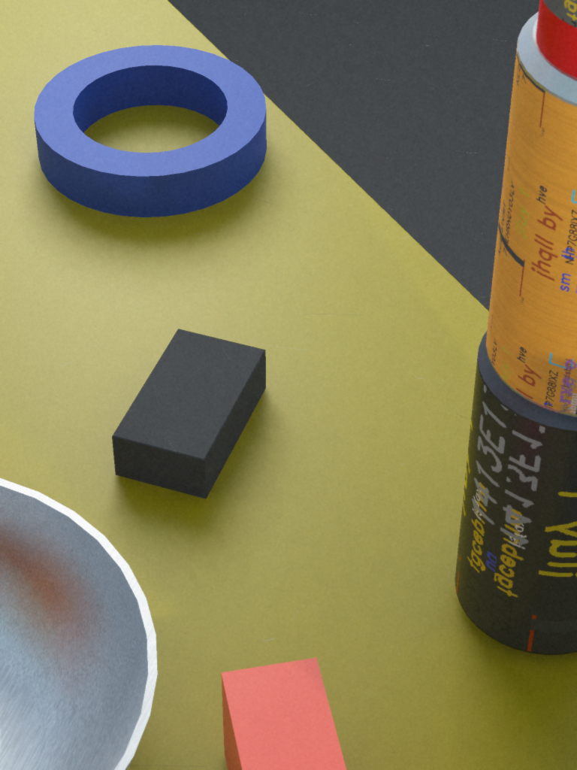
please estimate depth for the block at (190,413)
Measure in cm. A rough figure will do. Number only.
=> 71
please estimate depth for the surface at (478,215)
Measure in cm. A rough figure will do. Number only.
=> 226
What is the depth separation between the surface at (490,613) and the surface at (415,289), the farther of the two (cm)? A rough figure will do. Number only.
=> 16
